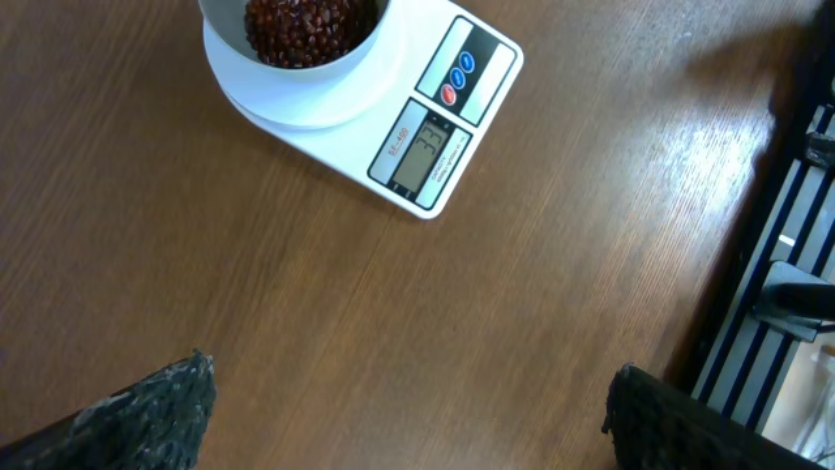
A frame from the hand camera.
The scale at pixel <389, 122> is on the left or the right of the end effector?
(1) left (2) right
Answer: (1) left
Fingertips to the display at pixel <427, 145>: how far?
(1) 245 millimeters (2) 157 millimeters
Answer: (1) 245 millimeters
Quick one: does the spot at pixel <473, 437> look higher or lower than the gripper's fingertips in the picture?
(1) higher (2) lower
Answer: (2) lower
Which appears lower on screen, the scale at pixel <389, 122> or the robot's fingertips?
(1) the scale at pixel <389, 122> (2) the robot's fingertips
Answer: (2) the robot's fingertips
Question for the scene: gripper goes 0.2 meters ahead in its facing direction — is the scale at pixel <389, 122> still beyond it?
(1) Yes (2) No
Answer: (1) Yes
